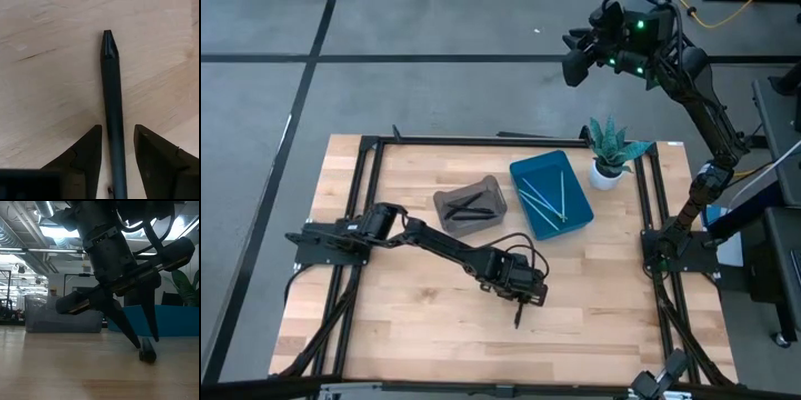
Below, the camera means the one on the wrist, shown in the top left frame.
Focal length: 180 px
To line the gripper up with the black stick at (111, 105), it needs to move 0.4 cm left.
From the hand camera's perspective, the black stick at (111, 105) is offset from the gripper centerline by 2.7 cm up.
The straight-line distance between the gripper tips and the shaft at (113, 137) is 2.6 cm.
